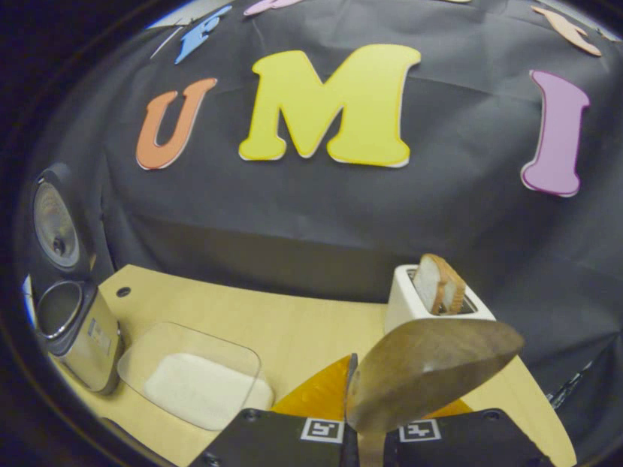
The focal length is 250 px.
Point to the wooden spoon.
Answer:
(430, 369)

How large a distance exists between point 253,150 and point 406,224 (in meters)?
0.359

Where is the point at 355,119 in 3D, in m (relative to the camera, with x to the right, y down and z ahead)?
(0.067, -0.241, 0.409)

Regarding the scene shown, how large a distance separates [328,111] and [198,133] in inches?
13.32

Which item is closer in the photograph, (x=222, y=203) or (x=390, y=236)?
(x=390, y=236)

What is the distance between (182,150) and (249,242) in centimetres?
34.1

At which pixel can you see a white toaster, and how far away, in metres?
(418,304), 0.299 metres

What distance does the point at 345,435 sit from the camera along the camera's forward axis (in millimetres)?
54

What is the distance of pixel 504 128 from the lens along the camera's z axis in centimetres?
30.1

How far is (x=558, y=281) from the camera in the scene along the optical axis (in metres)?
0.345

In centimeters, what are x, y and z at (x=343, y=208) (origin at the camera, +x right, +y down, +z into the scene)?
(5.9, -5.5, 46.6)

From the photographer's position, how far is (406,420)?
0.158ft

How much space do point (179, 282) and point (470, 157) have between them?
2.611 ft

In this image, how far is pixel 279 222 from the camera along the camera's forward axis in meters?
0.518

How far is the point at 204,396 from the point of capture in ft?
0.836

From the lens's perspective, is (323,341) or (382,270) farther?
(382,270)

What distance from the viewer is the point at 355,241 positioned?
478mm

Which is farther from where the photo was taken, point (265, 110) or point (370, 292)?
point (370, 292)

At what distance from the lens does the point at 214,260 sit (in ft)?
2.053
